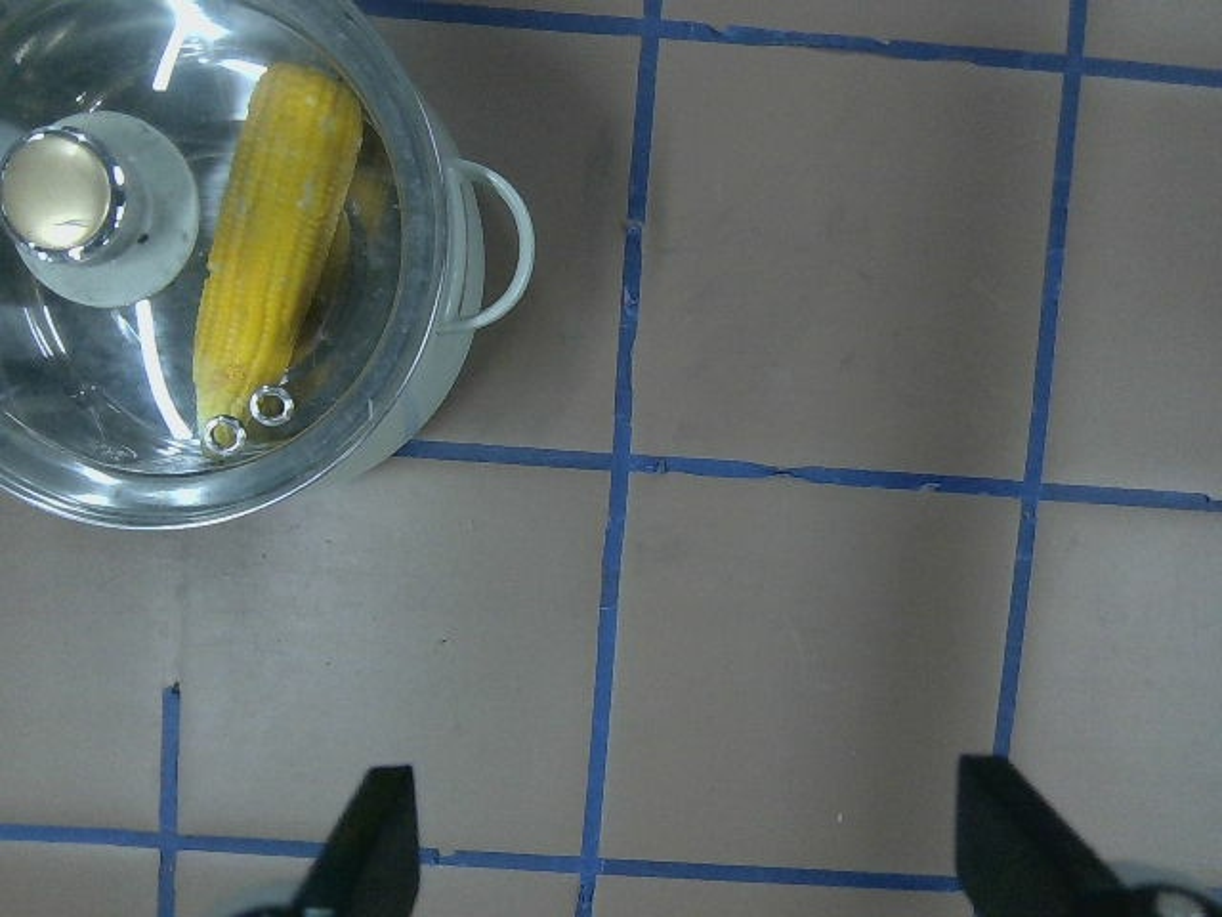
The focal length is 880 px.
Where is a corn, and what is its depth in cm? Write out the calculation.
Position in the image: (298, 144)
Edges: (226, 413), (319, 72)
Span in the image = sqrt((319 - 226)^2 + (413 - 72)^2) = 353 px
Real span: about 16.0 cm
Depth = focal length * real span / span in the image = 880 * 16.0 / 353 = 39.9 cm
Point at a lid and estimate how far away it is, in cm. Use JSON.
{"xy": [231, 113], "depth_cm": 44.0}
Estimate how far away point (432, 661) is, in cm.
50.8
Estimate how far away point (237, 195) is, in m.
0.396
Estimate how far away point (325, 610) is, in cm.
50.4
